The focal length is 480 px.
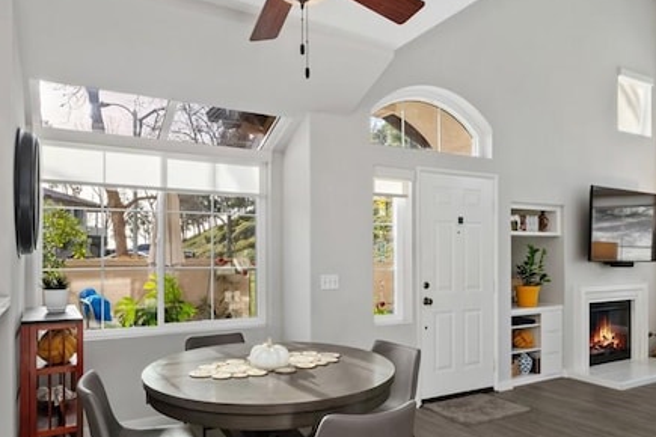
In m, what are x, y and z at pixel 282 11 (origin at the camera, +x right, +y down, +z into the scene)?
(-0.22, -0.95, 2.24)

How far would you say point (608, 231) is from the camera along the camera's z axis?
18.5 ft

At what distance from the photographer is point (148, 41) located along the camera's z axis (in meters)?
2.82

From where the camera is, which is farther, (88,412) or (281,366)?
(281,366)

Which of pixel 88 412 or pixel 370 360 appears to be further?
pixel 370 360

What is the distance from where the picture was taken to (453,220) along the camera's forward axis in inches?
179

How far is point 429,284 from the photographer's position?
14.2 ft

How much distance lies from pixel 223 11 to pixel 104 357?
2486 millimetres

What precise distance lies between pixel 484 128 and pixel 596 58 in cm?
212

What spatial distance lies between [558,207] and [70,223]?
4.84m

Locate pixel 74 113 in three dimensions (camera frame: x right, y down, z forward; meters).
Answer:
(-1.82, -0.75, 3.32)

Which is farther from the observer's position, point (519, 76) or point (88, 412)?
point (519, 76)

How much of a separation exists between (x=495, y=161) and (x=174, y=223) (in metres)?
3.13

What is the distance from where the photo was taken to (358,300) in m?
3.91

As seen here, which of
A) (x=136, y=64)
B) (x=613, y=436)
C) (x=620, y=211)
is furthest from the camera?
(x=620, y=211)

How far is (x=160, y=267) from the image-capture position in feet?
11.8

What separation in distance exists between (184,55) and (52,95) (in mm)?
1051

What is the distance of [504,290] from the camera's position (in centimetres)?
481

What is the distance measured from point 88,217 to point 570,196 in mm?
4878

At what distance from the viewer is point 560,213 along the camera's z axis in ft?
17.8

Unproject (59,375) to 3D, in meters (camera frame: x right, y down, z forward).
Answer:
(-1.52, 0.89, 2.51)

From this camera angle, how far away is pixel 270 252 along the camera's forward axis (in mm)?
4043

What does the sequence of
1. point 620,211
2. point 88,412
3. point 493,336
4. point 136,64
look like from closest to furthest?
point 88,412 → point 136,64 → point 493,336 → point 620,211
